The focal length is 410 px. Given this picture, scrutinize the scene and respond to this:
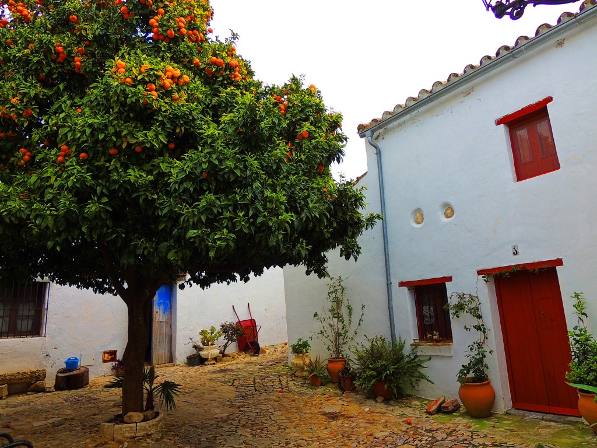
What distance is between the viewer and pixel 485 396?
5.90 meters

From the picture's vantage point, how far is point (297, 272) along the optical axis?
33.8 ft

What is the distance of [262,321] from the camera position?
48.1ft

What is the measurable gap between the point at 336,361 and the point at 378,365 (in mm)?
1536

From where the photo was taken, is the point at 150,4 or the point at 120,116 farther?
the point at 150,4

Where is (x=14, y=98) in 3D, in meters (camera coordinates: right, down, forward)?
(-3.19, -1.40, 4.58)

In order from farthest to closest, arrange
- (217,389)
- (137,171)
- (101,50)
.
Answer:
(217,389) → (101,50) → (137,171)

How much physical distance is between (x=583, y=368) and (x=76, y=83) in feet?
23.4

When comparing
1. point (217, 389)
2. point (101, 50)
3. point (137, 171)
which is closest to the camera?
point (137, 171)

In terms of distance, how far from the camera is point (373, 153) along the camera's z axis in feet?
27.9

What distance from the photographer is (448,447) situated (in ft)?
16.4

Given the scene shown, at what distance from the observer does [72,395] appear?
902 centimetres

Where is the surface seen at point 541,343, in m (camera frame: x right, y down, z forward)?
(3.50, 1.73, 5.89)

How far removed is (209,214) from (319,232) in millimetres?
1727

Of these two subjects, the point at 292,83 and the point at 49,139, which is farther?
the point at 292,83

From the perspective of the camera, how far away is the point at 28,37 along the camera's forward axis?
194 inches

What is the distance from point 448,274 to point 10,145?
21.5ft

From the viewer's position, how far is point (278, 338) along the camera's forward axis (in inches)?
592

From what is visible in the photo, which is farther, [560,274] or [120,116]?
[560,274]

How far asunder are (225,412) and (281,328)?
8174 mm

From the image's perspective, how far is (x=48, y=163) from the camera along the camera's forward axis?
4445 millimetres

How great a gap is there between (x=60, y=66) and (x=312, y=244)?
3910 mm

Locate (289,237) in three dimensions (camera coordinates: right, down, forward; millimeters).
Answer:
(-109, 159, 4930)
